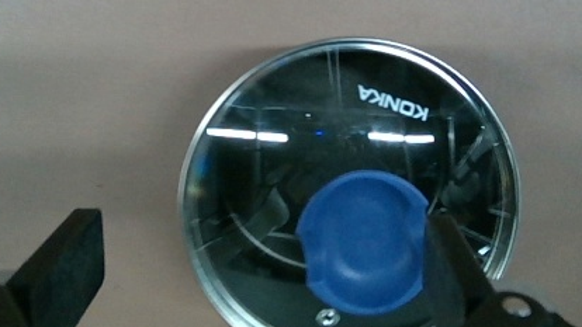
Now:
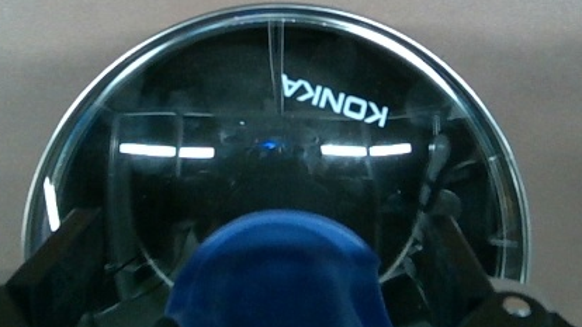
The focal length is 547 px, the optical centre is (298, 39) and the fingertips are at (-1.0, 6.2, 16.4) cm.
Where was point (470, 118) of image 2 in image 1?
[482, 116]
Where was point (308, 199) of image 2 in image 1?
[377, 166]
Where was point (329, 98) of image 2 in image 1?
[390, 101]
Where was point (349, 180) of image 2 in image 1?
[399, 157]
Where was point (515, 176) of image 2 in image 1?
[512, 161]
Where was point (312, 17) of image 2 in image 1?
[377, 46]
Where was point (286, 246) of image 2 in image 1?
[372, 192]
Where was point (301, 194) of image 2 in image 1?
[367, 166]
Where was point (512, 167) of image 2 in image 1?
[511, 154]
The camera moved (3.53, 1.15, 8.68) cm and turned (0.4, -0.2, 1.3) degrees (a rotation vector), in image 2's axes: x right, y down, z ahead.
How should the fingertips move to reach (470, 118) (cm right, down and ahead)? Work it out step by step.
Same point in image 1: (482, 116)
Lens distortion: small
Without the rotation = (482, 116) rotated by (-0.4, 0.2, -1.3) degrees = (486, 116)
Shift in x = 486 - 470 = 16 px
Pixels from centre = 486 - 298 = 188 px
Depth = (focal length * move right - pixels from centre * move ahead) / shift = (547 * 3.53 - 188 * 8.68) / 16 = (1930.91 - 1631.84) / 16 = 299.07 / 16 = 18.7 cm
Right of the camera = (x - centre x) * depth / focal length = (470 - 298) * 18.7 / 547 = 5.9 cm
Down from the camera = (y - centre y) * depth / focal length = (118 - 39) * 18.7 / 547 = 2.7 cm
From the fingertips = (right, down, depth) - fingertips = (5.9, 2.7, 18.7) - (-1.0, 6.2, 16.4) = (6.9, -3.5, 2.3) cm
Between the fingers? no
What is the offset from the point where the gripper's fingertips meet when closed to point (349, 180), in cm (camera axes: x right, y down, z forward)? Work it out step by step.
Same point in image 1: (399, 157)
Lens distortion: small
Without the rotation = (399, 157) rotated by (-0.4, 0.2, -1.3) degrees = (404, 159)
Shift in x = 404 - 349 = 55 px
Pixels from centre = 404 - 298 = 106 px
Depth = (focal length * move right - pixels from centre * move ahead) / shift = (547 * 3.53 - 106 * 8.68) / 55 = (1930.91 - 920.08) / 55 = 1010.83 / 55 = 18.4 cm
Right of the camera = (x - centre x) * depth / focal length = (349 - 298) * 18.4 / 547 = 1.7 cm
Down from the camera = (y - centre y) * depth / focal length = (180 - 39) * 18.4 / 547 = 4.7 cm
From the fingertips = (right, down, depth) - fingertips = (1.7, 4.7, 18.4) - (-1.0, 6.2, 16.4) = (2.7, -1.5, 2.0) cm
Between the fingers? no
